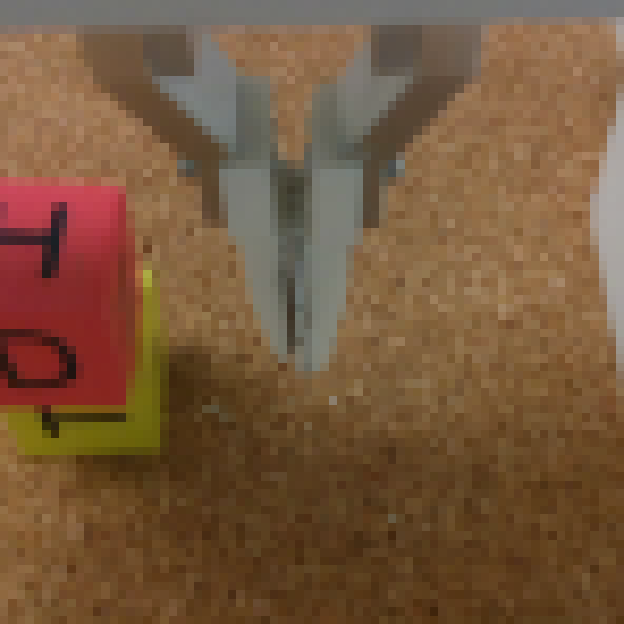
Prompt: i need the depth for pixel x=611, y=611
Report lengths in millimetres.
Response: 203

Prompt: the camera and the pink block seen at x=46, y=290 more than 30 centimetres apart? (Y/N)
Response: N.

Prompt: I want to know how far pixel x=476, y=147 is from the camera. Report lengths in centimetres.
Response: 30.2

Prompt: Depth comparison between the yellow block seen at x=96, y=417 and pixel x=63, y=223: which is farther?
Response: yellow block seen at x=96, y=417

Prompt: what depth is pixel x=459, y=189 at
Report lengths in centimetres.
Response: 28.9

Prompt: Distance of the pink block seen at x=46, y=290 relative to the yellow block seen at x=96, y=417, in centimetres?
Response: 5.4

